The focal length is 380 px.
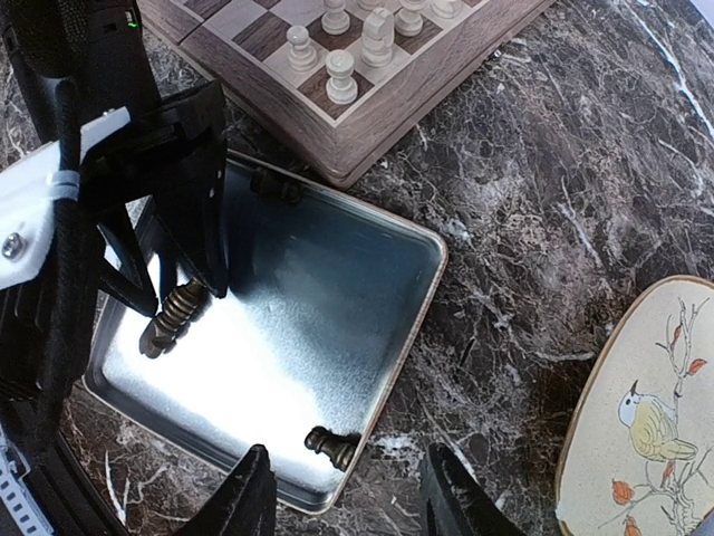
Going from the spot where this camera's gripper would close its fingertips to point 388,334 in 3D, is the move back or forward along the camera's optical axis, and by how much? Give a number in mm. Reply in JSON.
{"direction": "forward", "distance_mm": 107}

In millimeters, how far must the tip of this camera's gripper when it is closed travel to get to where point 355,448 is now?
103

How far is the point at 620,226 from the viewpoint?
8.02 inches

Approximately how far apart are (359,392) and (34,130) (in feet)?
1.046

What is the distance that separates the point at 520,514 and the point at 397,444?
0.322 feet

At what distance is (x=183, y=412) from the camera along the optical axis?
20.1 centimetres

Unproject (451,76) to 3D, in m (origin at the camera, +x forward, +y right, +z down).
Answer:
(0.191, 0.059, -0.108)

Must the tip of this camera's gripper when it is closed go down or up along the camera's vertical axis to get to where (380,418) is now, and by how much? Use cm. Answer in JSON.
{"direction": "down", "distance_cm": 3.0}

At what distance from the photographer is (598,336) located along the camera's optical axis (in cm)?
19.8

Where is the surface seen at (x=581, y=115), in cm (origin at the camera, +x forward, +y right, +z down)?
(21.2, 15.9, -10.4)

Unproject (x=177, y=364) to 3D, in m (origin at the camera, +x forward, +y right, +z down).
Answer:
(0.204, -0.098, 0.056)

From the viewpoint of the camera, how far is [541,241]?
0.205 meters

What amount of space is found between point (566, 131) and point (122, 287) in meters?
0.273

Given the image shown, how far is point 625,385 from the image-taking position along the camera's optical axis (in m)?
0.184

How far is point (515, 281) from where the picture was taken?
203mm

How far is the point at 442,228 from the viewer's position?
0.208 metres

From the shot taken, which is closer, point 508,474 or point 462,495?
point 462,495

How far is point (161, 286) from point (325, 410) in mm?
118

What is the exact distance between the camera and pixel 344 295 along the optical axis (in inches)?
8.03

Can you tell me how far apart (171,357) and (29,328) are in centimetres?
14.7

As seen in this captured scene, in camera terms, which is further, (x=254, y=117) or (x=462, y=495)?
(x=254, y=117)

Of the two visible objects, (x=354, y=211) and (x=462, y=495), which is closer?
(x=462, y=495)

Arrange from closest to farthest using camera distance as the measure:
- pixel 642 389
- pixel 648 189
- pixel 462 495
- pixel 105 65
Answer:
pixel 462 495 → pixel 105 65 → pixel 642 389 → pixel 648 189

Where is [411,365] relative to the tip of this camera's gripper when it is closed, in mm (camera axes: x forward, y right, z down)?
(107, 34, 0)

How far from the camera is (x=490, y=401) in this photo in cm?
19.7

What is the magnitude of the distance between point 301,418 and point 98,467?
154 millimetres

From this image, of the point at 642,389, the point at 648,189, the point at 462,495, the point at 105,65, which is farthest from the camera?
the point at 648,189
